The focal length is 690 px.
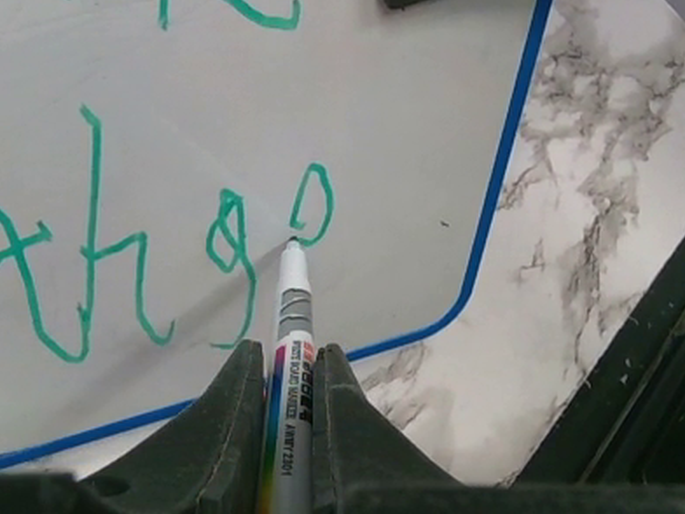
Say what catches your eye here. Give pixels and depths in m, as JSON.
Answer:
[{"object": "marker", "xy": [287, 423], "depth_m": 0.120}, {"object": "black frame rail", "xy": [661, 385], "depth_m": 0.375}]

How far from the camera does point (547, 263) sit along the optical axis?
0.375m

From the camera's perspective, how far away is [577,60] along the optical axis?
45.9 cm

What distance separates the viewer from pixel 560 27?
46.6cm

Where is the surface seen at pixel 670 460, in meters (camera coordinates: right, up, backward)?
(0.167, -0.104, -0.349)

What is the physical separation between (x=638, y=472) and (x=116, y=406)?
261 millimetres

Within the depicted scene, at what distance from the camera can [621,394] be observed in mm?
367

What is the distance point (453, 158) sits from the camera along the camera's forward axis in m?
0.225

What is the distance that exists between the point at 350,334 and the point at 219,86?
0.113 meters

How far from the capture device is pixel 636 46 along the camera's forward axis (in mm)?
495

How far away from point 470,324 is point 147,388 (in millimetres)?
172

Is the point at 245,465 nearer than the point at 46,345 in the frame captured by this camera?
Yes

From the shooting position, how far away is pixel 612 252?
15.74 inches

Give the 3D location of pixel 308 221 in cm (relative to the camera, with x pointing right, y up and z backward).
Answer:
(-1.1, 1.1, -21.2)

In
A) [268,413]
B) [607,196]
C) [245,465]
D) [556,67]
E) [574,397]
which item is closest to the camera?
[245,465]

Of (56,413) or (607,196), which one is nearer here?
(56,413)

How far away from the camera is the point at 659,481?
34.1 cm

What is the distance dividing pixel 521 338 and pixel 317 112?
201 mm
